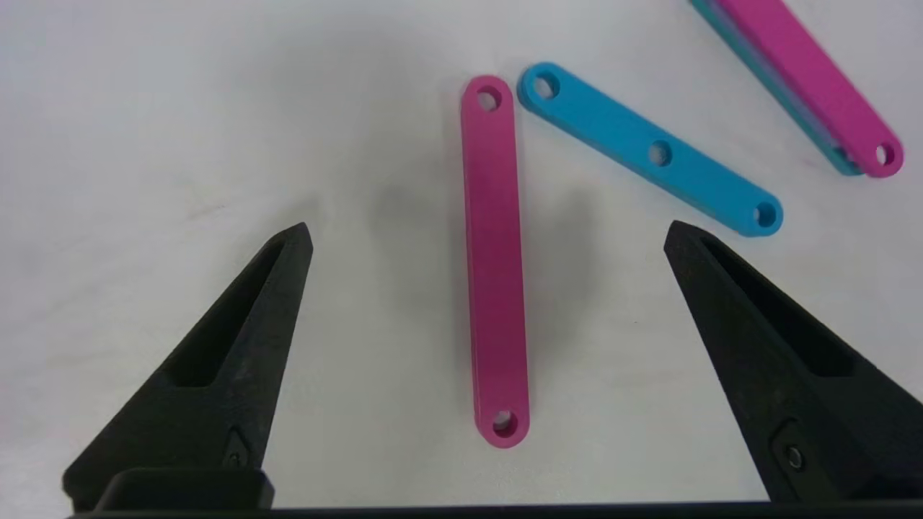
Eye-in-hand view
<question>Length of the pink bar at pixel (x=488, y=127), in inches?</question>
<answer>5.1 inches</answer>
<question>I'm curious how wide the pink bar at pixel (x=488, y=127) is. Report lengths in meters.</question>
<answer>0.019 meters</answer>
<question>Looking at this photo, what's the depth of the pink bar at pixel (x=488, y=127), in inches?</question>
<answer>6.4 inches</answer>
